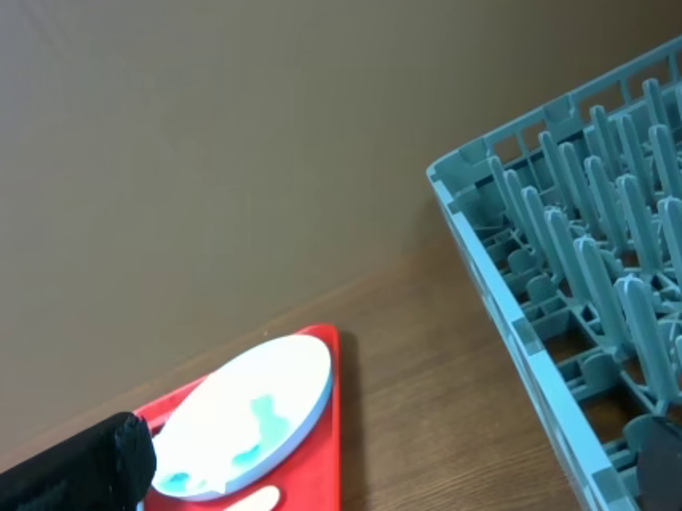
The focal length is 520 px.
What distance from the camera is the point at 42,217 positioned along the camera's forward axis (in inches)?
24.33

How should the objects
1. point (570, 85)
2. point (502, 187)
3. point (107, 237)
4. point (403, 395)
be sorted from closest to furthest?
point (403, 395)
point (502, 187)
point (570, 85)
point (107, 237)

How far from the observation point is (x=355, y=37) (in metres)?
0.536

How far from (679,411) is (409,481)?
0.167 m

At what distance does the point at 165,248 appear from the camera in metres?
0.632

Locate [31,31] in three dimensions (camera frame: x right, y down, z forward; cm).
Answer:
(-30.6, -22.4, 54.1)

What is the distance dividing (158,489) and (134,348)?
0.979ft

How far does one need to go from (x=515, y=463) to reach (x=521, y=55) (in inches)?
16.77

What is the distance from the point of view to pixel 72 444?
0.081 metres

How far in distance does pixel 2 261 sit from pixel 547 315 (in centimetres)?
60.9

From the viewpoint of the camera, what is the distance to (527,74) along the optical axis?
0.547m

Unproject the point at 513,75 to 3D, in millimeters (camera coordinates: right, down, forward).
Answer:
(189, -197, 548)

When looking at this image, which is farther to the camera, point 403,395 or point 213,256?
point 213,256

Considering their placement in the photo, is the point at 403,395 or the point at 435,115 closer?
the point at 403,395

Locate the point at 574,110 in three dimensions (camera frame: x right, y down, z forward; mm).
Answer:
(238, -148, 506)

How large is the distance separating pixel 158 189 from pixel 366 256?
0.249m

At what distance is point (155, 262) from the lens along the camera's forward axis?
64.0 cm

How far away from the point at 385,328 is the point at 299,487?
0.178 metres

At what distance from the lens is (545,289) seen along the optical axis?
15.13 inches

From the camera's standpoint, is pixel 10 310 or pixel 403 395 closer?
pixel 403 395

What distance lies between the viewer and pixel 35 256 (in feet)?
2.090

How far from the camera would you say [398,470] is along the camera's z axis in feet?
1.134

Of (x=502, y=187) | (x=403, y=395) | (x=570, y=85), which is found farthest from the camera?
(x=570, y=85)
